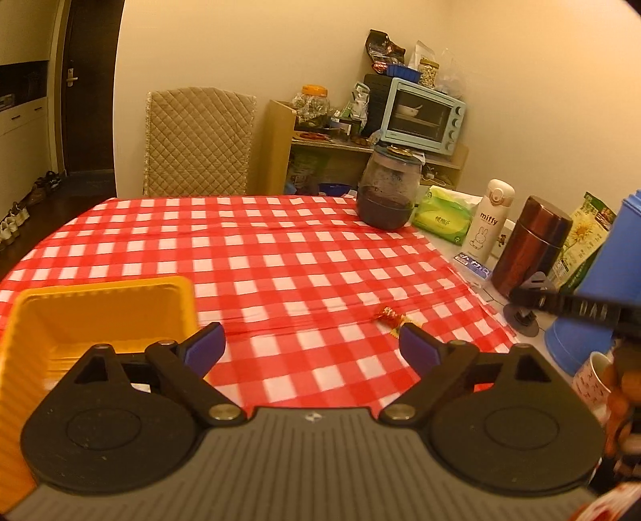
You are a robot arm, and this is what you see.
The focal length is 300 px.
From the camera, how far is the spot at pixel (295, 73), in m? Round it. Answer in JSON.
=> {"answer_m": 1.22}
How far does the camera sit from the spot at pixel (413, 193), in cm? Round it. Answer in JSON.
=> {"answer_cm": 60}
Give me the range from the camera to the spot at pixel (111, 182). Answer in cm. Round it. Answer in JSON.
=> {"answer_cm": 229}
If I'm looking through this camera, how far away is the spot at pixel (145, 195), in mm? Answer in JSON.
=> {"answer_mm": 1064}
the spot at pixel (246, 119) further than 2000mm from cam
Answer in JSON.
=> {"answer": false}
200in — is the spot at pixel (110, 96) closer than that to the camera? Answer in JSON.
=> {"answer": true}
